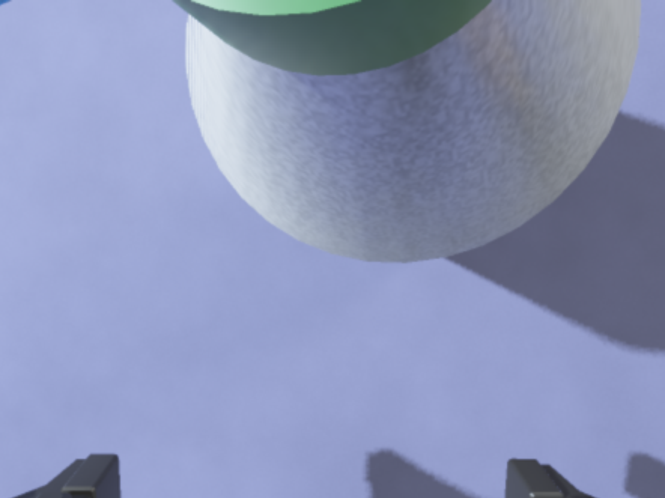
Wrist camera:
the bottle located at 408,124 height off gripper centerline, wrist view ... Up: 2.9 inches
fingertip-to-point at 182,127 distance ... 5.8 inches
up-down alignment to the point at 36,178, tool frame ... Up: 2.6 inches
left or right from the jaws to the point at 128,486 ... Left
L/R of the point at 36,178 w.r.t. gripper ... Left
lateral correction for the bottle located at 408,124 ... Right: 0.4 inches
